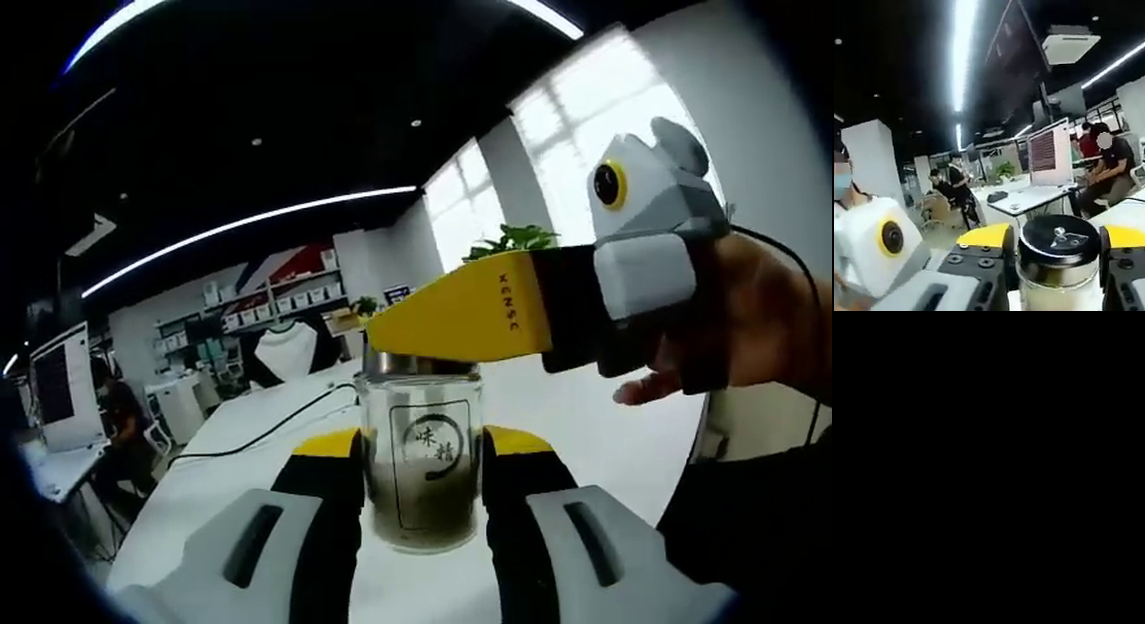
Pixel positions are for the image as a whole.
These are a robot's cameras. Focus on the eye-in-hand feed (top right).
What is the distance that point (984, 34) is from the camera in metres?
2.51

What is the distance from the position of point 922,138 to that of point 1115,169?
16.257 feet

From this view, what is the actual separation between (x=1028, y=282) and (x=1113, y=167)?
2.12 m

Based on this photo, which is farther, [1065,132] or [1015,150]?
[1015,150]

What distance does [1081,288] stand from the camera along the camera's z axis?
0.09m

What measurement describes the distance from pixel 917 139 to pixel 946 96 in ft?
6.81

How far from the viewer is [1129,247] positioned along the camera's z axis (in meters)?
0.07

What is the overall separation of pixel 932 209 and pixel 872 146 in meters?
2.11

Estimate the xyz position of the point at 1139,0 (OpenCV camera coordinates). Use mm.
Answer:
(1889, -2131, 1849)

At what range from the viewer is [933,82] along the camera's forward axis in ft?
11.43

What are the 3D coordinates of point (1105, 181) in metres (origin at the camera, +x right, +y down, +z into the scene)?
(1.110, 0.283, 1.896)

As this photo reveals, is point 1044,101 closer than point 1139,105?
Yes

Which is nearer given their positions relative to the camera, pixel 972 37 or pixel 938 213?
pixel 972 37

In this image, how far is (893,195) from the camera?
4.84 meters

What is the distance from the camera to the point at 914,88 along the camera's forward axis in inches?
140.82

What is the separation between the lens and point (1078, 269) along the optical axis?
0.09m

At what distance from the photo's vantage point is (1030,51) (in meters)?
0.63

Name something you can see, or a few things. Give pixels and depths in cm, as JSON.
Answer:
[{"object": "lid", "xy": [1058, 243], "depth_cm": 9.2}]
